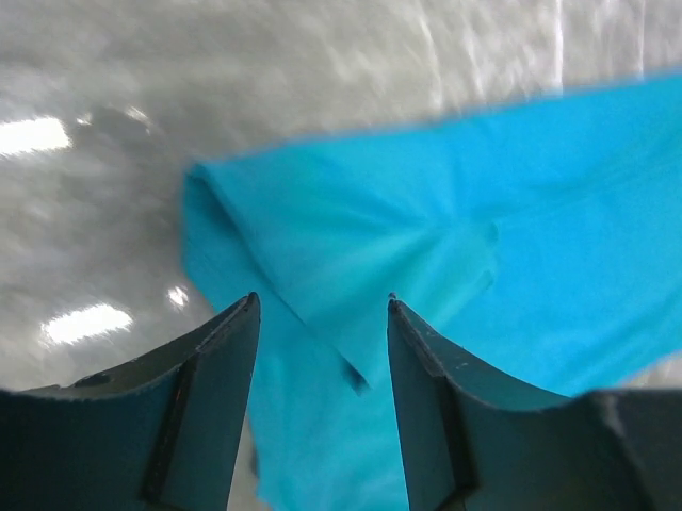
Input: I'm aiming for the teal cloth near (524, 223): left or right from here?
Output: right
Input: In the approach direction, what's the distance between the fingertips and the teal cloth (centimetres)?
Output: 15.9 centimeters
